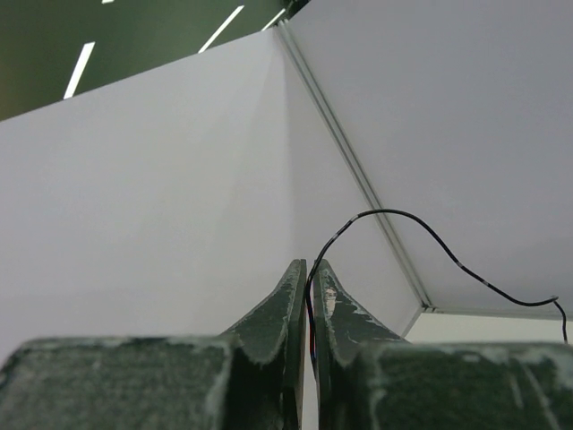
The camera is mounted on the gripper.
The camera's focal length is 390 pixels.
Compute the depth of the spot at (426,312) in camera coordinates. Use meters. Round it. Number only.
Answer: 1.18
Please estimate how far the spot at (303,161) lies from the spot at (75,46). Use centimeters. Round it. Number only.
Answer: 268
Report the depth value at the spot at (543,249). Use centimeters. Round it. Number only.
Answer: 88
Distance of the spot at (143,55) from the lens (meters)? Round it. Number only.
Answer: 3.39
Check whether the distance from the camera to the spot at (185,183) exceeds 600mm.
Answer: Yep
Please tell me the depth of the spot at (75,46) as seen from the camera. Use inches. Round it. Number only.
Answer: 114
